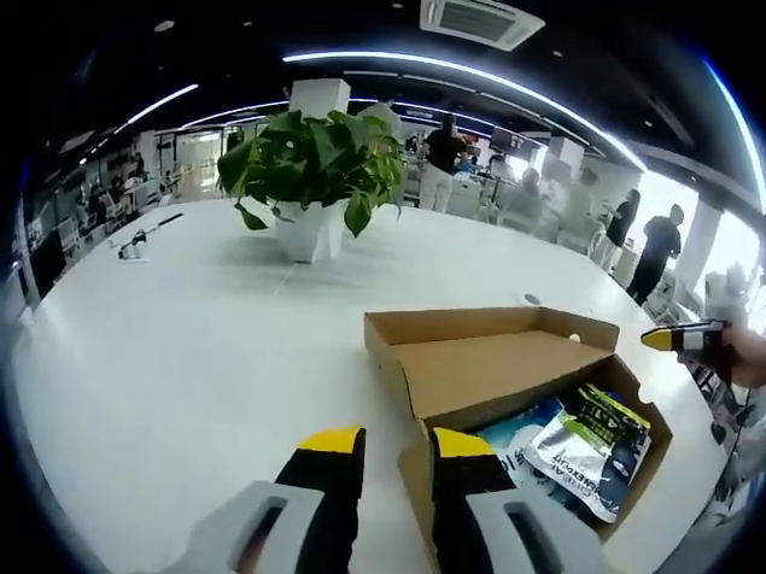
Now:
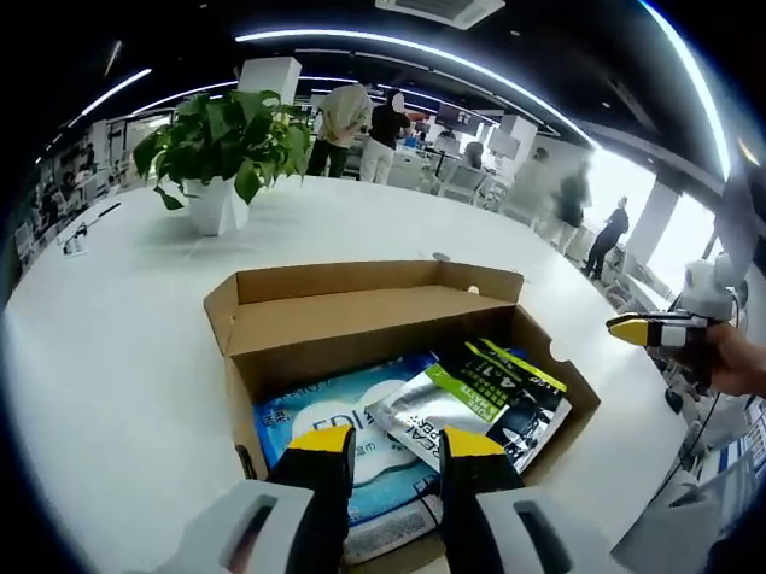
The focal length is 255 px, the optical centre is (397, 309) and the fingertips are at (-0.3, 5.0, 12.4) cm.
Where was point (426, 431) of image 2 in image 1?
[564, 467]
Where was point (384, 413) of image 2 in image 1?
[533, 454]
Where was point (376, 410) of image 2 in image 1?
[527, 453]
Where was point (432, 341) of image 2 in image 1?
[559, 390]
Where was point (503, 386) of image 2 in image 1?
[610, 426]
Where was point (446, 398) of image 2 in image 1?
[575, 439]
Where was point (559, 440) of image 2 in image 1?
[646, 468]
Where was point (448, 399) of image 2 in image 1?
[576, 440]
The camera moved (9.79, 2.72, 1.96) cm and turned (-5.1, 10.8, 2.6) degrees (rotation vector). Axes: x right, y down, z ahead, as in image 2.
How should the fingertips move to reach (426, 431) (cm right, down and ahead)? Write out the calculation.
Same point in image 1: (564, 467)
Lens distortion: too large to triangulate
Depth ≈ 17.0 cm
Right of the camera ≈ 2.2 cm
Down from the camera ≈ 8.9 cm
From the fingertips = (right, down, depth) − fingertips = (2.2, 8.9, 17.0) − (-0.3, 5.0, 12.4) = (2.5, 3.9, 4.6) cm
If I closed now, would that point be between the fingertips? no
